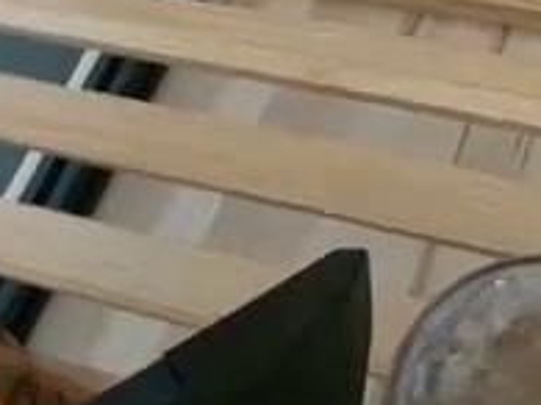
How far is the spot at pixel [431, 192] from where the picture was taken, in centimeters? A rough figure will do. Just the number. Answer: 17
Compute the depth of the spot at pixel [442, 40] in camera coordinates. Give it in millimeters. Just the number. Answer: 189
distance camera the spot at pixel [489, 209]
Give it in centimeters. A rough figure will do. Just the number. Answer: 17
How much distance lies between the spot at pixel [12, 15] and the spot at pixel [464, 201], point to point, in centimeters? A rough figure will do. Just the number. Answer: 12
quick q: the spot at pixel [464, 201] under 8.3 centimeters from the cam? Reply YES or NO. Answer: NO
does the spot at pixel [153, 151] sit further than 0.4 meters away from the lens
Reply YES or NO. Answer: NO
